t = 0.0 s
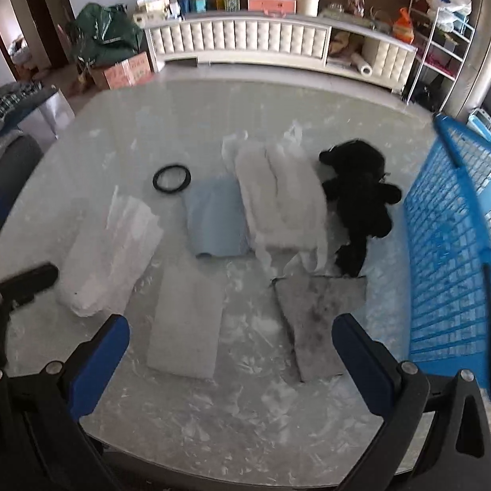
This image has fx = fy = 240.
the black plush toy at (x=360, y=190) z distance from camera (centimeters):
22
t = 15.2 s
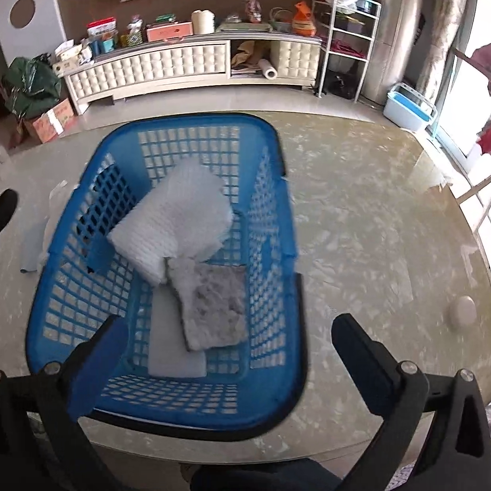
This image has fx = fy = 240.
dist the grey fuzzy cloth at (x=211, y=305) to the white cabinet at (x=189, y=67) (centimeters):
159
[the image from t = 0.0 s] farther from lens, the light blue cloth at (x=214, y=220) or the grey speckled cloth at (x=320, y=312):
light blue cloth
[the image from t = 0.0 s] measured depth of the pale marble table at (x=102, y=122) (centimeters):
36
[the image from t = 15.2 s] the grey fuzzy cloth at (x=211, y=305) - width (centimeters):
7
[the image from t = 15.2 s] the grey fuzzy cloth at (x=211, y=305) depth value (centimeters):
25
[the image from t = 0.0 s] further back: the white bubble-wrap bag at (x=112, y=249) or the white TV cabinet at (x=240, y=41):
white TV cabinet
